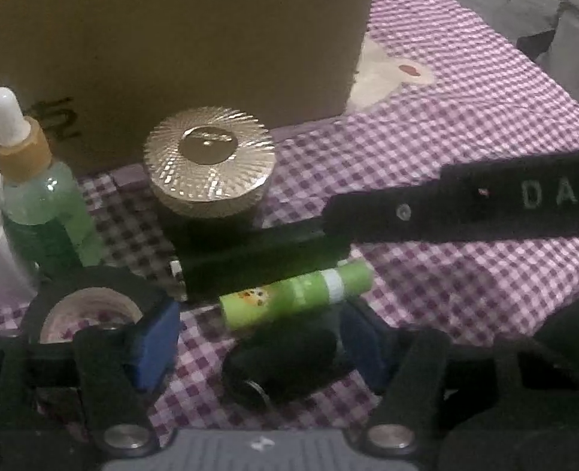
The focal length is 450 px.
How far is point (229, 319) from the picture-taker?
174 millimetres

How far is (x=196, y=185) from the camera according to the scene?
0.173 meters

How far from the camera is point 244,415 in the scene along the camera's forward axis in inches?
6.52

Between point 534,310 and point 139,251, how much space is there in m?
0.201

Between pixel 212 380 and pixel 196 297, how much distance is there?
0.035 m

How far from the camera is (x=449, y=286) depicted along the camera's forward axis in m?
0.210

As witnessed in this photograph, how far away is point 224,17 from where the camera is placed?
0.584 feet

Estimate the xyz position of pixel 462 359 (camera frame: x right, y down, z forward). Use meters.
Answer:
(0.038, 0.027, 0.089)

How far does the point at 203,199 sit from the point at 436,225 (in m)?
0.090

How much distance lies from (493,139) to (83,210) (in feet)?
0.836

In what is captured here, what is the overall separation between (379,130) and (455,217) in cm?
16.0

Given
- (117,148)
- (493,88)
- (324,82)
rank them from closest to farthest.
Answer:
(117,148)
(324,82)
(493,88)

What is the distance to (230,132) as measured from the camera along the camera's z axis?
0.190m

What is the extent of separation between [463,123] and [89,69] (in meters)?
0.234

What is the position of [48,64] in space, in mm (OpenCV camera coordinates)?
(-101, -71, 158)

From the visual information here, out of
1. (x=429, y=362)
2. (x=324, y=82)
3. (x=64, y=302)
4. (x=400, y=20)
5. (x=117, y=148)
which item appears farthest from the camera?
(x=400, y=20)

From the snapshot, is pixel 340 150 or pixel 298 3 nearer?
pixel 298 3

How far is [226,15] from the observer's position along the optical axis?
0.178 meters

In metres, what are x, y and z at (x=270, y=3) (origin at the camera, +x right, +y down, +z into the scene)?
(-0.007, -0.104, 0.181)

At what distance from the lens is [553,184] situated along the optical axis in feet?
0.298

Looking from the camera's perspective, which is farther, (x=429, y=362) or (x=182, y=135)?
(x=182, y=135)

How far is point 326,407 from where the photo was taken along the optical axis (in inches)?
6.72

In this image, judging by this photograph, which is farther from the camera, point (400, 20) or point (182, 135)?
point (400, 20)
